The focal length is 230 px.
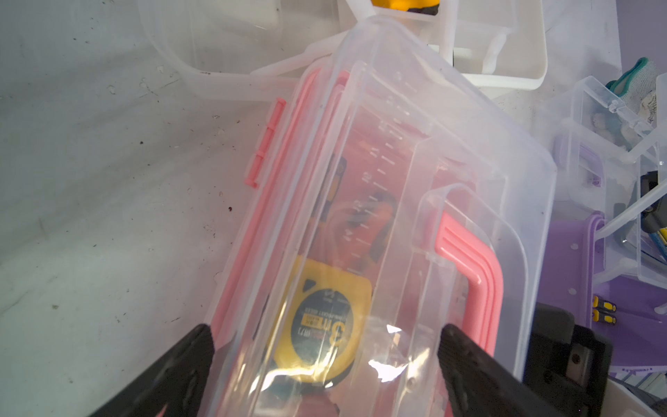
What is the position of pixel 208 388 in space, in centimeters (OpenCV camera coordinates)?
(-4.7, 6.6, 9.0)

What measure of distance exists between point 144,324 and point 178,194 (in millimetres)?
87

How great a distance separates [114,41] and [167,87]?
40 mm

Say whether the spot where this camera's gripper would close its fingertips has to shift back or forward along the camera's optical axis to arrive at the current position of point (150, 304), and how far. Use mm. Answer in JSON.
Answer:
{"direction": "forward", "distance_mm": 67}

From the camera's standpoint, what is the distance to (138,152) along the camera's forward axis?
6.39 inches

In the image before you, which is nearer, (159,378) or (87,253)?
(159,378)

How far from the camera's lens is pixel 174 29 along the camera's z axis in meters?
0.172

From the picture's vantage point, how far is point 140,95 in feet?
0.537

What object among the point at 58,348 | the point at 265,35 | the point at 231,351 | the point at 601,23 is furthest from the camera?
the point at 601,23

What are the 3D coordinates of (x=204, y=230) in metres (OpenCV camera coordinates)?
(-0.094, 0.017, 0.176)

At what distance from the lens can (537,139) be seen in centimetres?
33.8

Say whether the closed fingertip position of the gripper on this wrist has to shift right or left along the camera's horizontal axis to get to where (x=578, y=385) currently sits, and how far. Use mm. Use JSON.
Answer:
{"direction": "right", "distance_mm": 178}

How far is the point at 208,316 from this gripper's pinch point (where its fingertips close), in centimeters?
12.0

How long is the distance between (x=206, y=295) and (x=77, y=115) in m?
0.139

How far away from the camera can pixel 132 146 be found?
0.161 meters

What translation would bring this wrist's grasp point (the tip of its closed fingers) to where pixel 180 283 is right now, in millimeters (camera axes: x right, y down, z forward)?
(-108, 2, 74)

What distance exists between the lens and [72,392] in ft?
0.479

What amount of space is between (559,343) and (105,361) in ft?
1.060

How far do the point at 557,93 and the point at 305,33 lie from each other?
1.341 feet

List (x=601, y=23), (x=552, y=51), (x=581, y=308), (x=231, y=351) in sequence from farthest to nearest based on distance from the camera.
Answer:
(x=601, y=23)
(x=552, y=51)
(x=581, y=308)
(x=231, y=351)

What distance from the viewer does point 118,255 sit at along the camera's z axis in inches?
6.16

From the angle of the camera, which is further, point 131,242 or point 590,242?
point 590,242

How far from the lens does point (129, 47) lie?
16.2 centimetres

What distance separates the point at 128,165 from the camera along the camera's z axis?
16.0 cm

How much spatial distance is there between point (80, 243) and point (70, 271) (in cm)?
1.7

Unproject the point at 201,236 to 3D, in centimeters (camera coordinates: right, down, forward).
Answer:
(-9.6, 2.2, 17.5)

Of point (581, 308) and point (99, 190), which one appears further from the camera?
point (581, 308)
